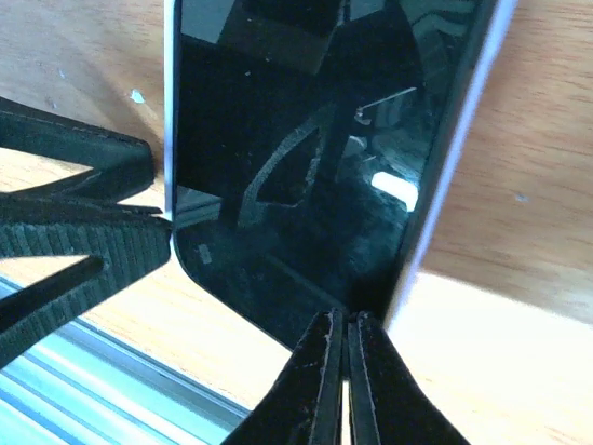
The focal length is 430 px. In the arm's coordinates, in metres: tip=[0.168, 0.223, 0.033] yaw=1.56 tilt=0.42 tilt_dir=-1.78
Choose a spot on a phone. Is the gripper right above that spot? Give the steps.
Phone: pixel (329, 55)
Going straight down, the gripper lands at: (366, 300)
Gap right in the picture ≈ -0.010 m
Gap up in the picture ≈ 0.059 m
Picture right, in the arm's axes = (cos(yaw), sin(yaw)) = (cos(1.56), sin(1.56)) = (0.011, 1.000)
Picture up, in the arm's axes = (-sin(yaw), cos(yaw)) = (-1.000, 0.011)
Move = gap right × picture right + gap up × picture up = -0.010 × (0.011, 1.000) + 0.059 × (-1.000, 0.011) = (-0.059, -0.009) m
New position = tip + move = (0.168, 0.223) + (-0.059, -0.009) = (0.109, 0.214) m
Distance to move = √((-0.059)² + (-0.009)²) = 0.060 m
Lined up (within 0.02 m)? 0.060 ≥ 0.02, so no
